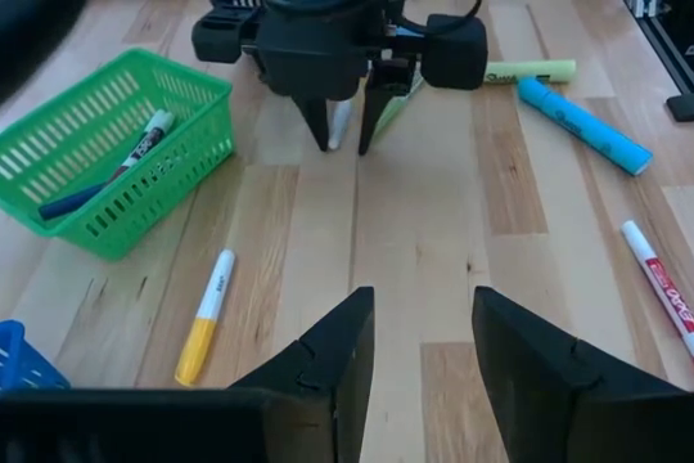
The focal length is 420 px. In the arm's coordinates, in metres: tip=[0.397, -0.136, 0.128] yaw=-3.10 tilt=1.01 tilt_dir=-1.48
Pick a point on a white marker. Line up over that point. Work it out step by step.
White marker: at (343, 122)
Spot straight below the gripper: (431, 431)
Gap right in the picture ≈ -0.058 m
Gap up in the picture ≈ 0.239 m
Picture right, in the arm's axes = (cos(yaw), sin(yaw)) = (cos(-3.10), sin(-3.10)) = (-0.999, -0.042)
Picture up, in the arm's axes = (-sin(yaw), cos(yaw)) = (0.042, -0.999)
Move = gap right × picture right + gap up × picture up = -0.058 × (-0.999, -0.042) + 0.239 × (0.042, -0.999) = (0.068, -0.236) m
Target = tip + move = (0.397, -0.136) + (0.068, -0.236) = (0.465, -0.372) m
Distance to move = √(0.068² + (-0.236)²) = 0.246 m
Lined up to begin with (within 0.02 m)? 0.246 ≥ 0.02, so no
